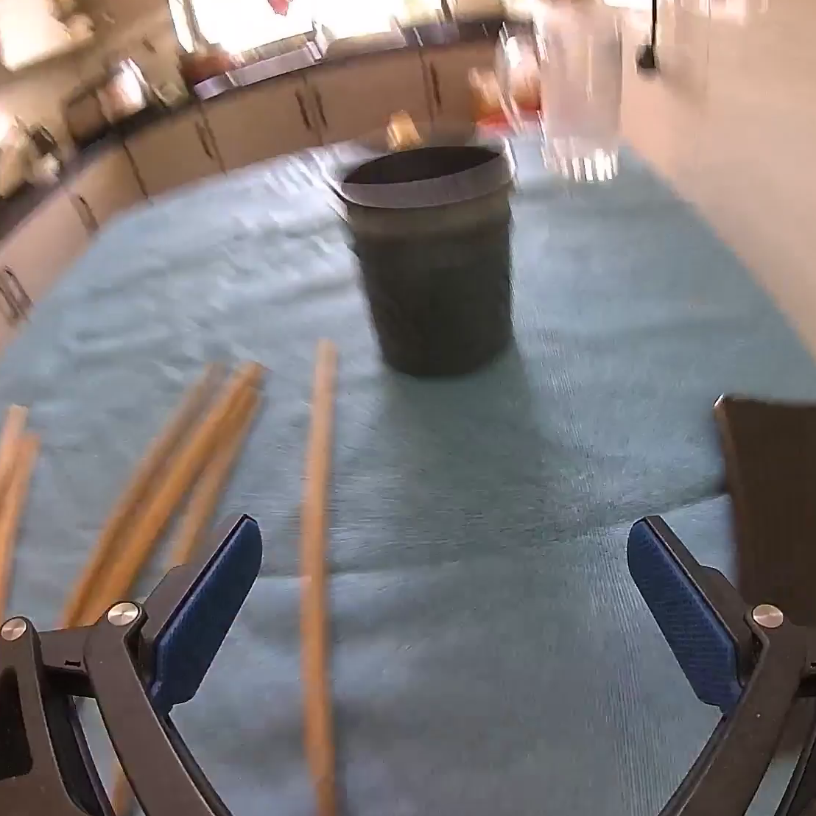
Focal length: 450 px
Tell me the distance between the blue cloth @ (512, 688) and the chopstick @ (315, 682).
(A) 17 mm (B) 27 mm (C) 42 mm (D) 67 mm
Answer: (D)
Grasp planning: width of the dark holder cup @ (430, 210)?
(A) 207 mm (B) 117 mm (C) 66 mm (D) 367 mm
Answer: (C)
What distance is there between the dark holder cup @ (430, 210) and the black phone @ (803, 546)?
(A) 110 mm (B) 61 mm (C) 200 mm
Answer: (C)
